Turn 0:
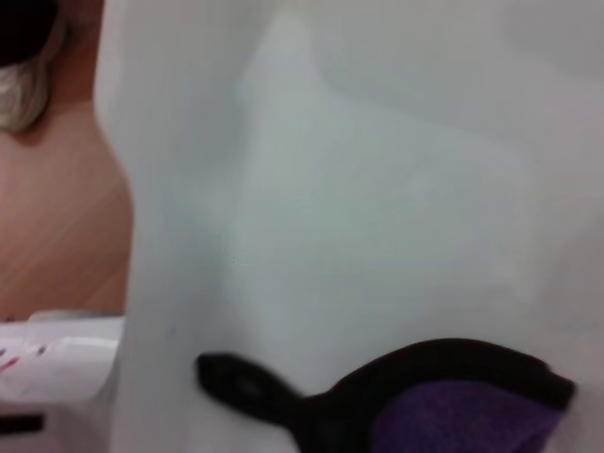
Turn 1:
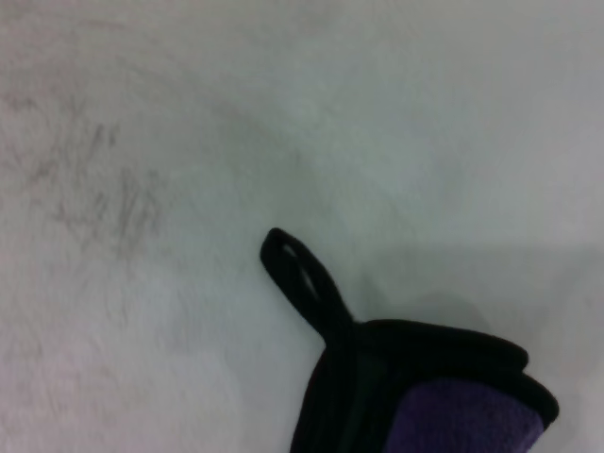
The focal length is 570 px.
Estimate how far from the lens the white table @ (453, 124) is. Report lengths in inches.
9.5in
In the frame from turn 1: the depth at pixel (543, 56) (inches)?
10.1in
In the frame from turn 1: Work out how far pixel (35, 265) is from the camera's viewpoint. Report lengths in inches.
7.7in
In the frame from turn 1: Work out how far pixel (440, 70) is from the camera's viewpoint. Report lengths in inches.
9.7in
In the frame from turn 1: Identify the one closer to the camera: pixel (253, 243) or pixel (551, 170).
pixel (253, 243)
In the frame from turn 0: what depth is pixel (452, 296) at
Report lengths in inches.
8.6in
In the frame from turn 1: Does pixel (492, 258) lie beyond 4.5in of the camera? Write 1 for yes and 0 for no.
1
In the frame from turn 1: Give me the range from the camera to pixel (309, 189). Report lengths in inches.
8.7in
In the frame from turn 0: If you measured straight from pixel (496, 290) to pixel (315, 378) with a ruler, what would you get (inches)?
3.0in
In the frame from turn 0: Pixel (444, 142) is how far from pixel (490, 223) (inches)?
1.5in
